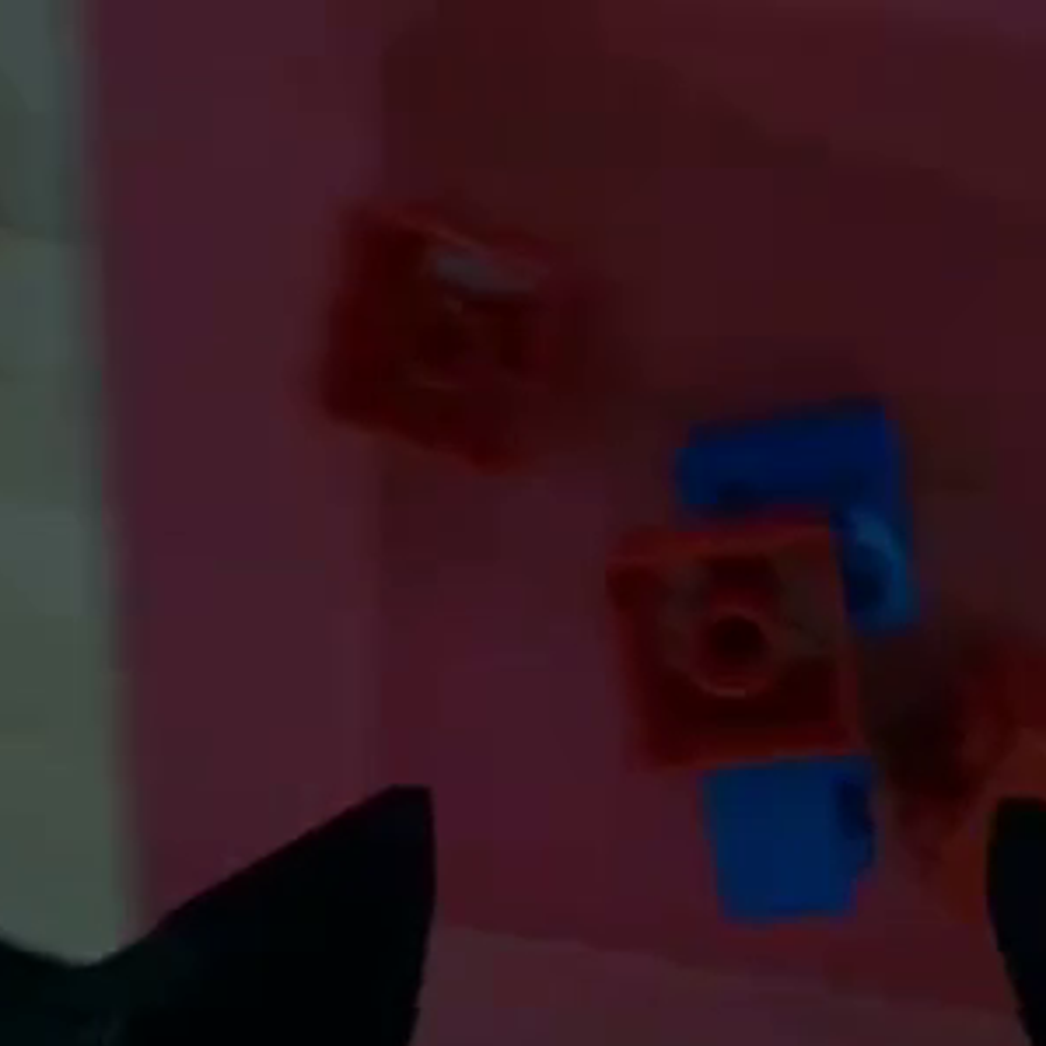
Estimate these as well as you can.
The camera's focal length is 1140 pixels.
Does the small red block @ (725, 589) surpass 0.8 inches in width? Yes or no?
Yes
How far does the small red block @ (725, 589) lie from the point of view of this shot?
0.156 meters
